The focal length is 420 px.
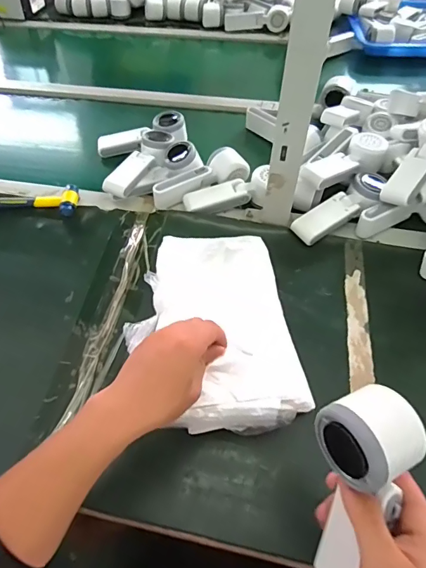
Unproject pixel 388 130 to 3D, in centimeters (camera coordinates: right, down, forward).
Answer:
(29.9, -26.4, 71.8)

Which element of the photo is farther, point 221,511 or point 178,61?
point 178,61

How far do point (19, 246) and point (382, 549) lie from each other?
561 millimetres

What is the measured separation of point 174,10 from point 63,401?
1.092 m

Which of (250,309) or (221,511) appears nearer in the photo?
(221,511)

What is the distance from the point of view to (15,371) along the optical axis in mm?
571

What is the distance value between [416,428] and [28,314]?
48.4 centimetres

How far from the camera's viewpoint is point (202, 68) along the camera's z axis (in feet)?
6.855

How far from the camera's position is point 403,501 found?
337 mm

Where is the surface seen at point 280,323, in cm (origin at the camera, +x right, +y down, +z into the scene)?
(7.9, 4.5, 51.7)

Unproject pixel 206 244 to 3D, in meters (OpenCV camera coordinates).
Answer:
(-0.010, -0.054, 0.559)

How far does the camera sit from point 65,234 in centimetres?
64.3

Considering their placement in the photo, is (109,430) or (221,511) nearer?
(109,430)

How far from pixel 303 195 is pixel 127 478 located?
44.1cm

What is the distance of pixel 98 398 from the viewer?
1.218 feet

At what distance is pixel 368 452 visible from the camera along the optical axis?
1.003 feet

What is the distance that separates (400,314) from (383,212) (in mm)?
152

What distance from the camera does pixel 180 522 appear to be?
43.3cm

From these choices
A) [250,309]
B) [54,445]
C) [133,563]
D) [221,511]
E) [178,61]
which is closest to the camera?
[54,445]

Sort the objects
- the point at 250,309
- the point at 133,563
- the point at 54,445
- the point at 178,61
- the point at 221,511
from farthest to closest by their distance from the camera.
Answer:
the point at 178,61, the point at 133,563, the point at 250,309, the point at 221,511, the point at 54,445

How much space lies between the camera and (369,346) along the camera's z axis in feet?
1.780

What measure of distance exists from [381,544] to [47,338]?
0.454 m

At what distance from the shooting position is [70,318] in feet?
1.826
